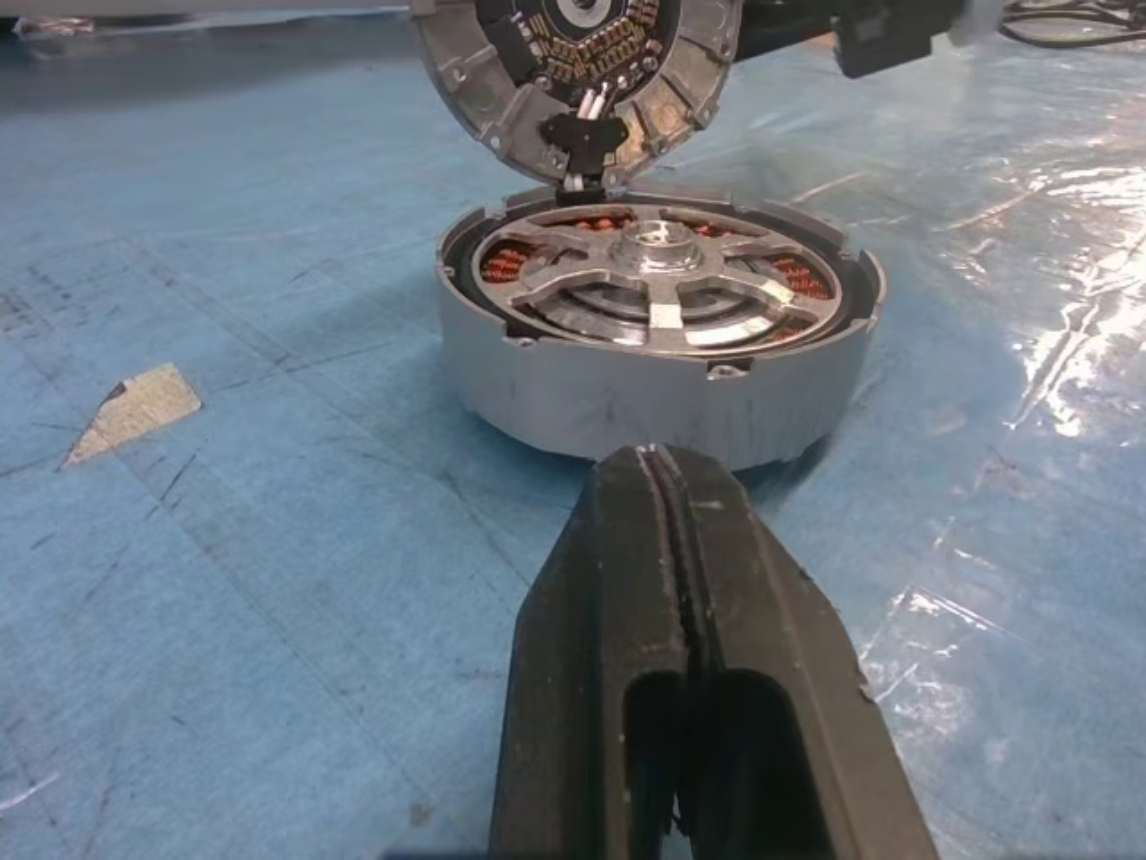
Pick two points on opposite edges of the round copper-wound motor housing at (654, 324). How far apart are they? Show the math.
Actual size ~ 8.0 cm
Endpoints: (440, 309), (867, 340)
Size in the image = sqrt((867 - 440)**2 + (340 - 309)**2) = 428 px
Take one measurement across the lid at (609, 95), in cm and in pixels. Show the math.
Actual size ~ 6.8 cm
Endpoints: (443, 95), (718, 95)
Size in the image = 718 - 443 = 275 px
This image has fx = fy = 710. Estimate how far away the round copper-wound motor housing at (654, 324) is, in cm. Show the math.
Distance from the camera = focal length * actual size / size in the image = 710 * 8.0 / 428 = 13.3 cm
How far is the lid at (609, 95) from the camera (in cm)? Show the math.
Distance from the camera = focal length * actual size / size in the image = 710 * 6.8 / 275 = 17.6 cm
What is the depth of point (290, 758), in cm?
9.4
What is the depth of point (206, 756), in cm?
9.4
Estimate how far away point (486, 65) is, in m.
0.162
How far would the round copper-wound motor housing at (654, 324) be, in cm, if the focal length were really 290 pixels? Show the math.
Distance from the camera = focal length * actual size / size in the image = 290 * 8.0 / 428 = 5.4 cm
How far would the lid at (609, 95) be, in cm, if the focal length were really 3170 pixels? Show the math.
Distance from the camera = focal length * actual size / size in the image = 3170 * 6.8 / 275 = 78.4 cm
